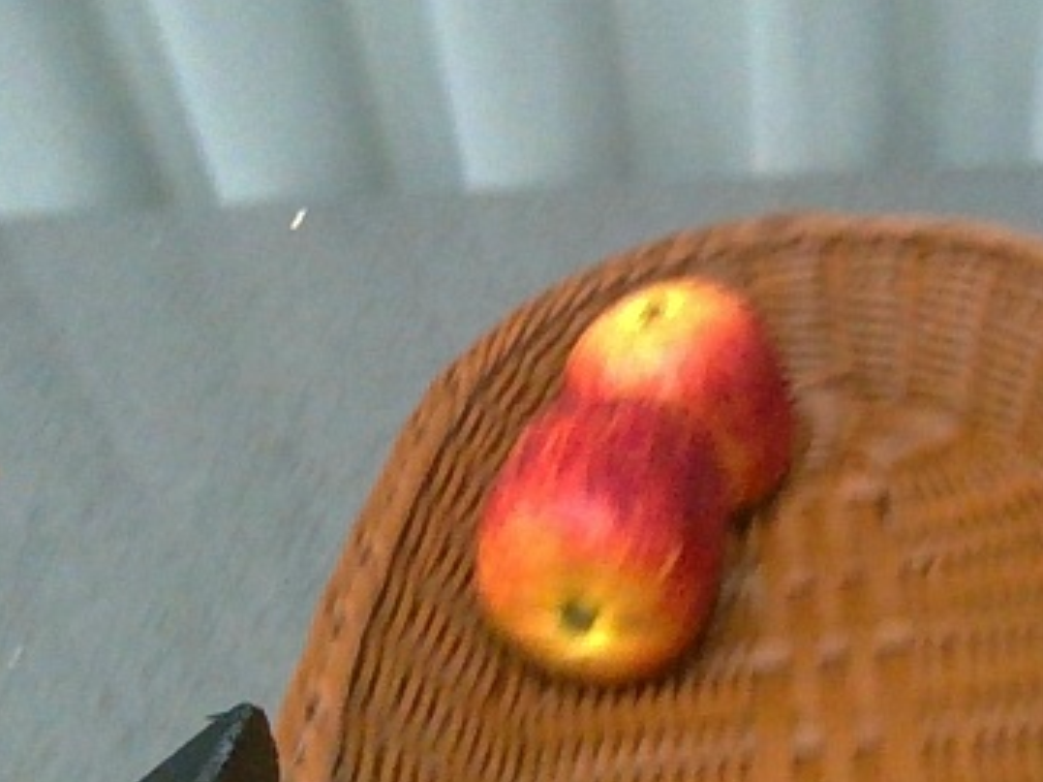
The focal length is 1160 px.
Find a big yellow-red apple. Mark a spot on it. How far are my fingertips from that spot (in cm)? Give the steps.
Where the fingertips would meet: pixel (740, 723), depth ~ 10.2 cm
Big yellow-red apple: pixel (602, 521), depth ~ 28.2 cm
Ahead = object depth - fingertip depth = 28.2 - 10.2 = 18.0 cm
Right of the fingertips ~ -1.8 cm
Down from the fingertips ~ -1.1 cm
Total distance = sqrt(ahead**2 + right**2 + down**2) = sqrt(18.0**2 + (-1.8)**2 + (-1.1)**2) = 18.1 cm
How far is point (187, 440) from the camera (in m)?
0.469
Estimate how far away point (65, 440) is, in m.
0.482
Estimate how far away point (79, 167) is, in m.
0.684
